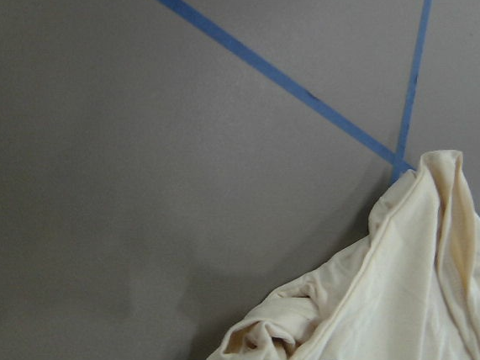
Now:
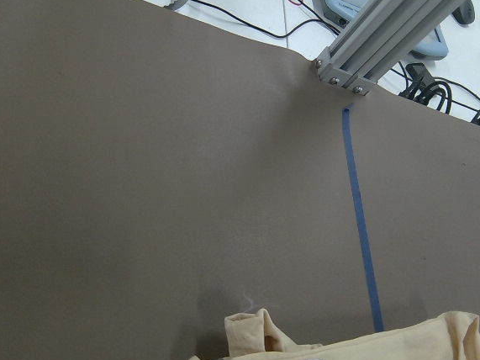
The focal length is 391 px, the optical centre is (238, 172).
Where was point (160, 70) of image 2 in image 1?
out of view
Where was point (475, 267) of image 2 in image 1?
out of view
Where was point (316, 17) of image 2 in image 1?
out of view
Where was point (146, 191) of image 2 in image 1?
out of view
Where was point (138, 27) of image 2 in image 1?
out of view
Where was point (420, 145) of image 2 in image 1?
out of view
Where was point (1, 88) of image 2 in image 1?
out of view
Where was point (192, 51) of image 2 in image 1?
out of view
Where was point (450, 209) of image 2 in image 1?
out of view
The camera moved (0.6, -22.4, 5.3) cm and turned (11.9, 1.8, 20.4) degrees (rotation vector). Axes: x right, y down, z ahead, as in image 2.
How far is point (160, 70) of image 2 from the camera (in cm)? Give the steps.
Match in image 1: out of view, so can't triangulate
Depth by eye ≈ 34.6 cm
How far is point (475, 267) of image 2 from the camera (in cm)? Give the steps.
Match in image 1: out of view, so can't triangulate
Depth by eye ≈ 40.4 cm
